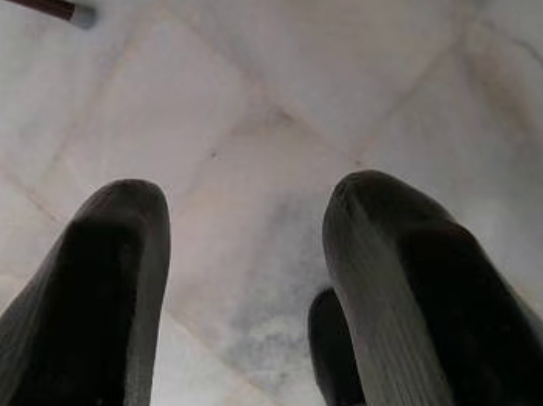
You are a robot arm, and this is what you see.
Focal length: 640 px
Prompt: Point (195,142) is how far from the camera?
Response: 0.691 m

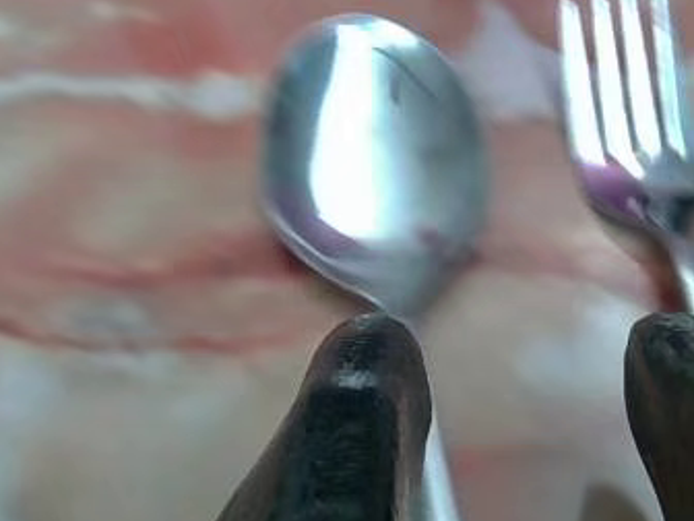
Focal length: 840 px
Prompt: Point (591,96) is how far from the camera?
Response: 0.159 m

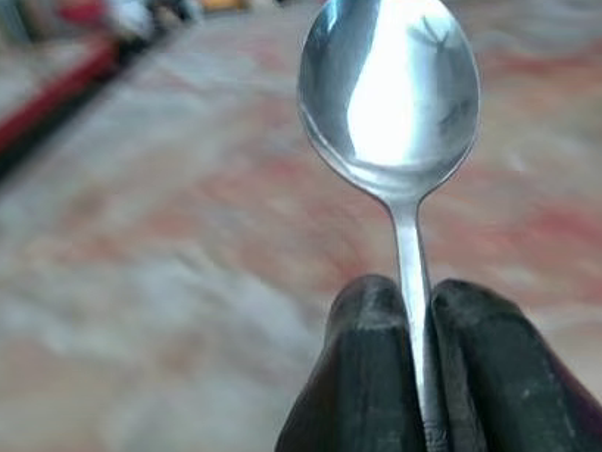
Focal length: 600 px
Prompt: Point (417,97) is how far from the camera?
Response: 0.124 m

